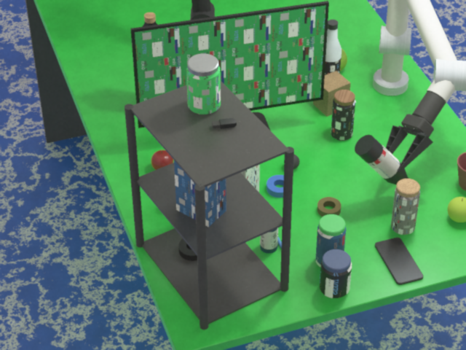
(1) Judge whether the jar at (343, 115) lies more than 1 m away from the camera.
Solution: yes
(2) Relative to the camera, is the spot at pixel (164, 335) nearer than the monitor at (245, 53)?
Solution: no
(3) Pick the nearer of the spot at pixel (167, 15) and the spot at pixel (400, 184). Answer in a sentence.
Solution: The spot at pixel (400, 184) is in front.
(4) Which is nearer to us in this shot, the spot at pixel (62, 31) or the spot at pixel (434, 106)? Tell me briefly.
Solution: The spot at pixel (434, 106).
